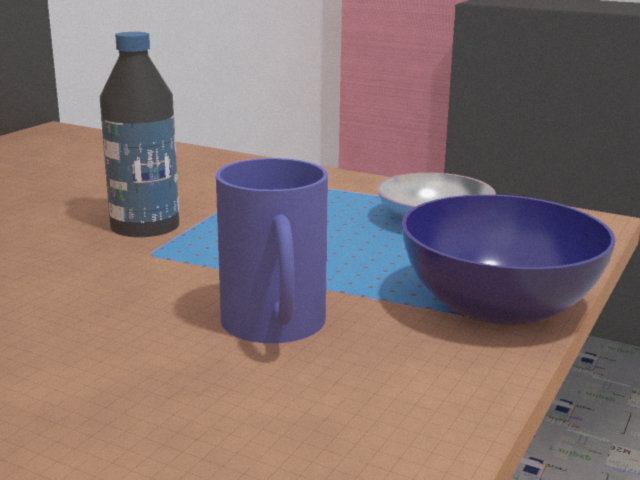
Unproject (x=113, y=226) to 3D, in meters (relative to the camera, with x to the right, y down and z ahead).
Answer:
(-0.195, -0.013, 0.811)

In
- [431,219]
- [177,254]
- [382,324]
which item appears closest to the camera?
[382,324]

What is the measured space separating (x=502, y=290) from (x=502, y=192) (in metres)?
1.722

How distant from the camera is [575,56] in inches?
81.39

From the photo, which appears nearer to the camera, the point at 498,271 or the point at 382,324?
the point at 498,271

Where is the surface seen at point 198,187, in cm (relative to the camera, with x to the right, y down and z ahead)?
(-13.3, -5.8, 94.3)

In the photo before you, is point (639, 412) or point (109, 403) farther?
point (639, 412)

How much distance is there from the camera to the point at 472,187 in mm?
872

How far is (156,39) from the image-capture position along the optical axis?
9.427 ft

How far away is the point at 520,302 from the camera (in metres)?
0.595

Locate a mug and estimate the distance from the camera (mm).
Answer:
(257, 244), 586 mm

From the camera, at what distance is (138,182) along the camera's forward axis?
2.566 feet

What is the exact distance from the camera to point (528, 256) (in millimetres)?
713

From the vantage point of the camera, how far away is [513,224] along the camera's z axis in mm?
722

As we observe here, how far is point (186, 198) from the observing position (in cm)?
90.8

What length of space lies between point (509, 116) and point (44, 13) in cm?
133.8

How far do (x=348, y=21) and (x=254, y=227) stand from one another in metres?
2.132

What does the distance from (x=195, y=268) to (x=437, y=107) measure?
6.312ft
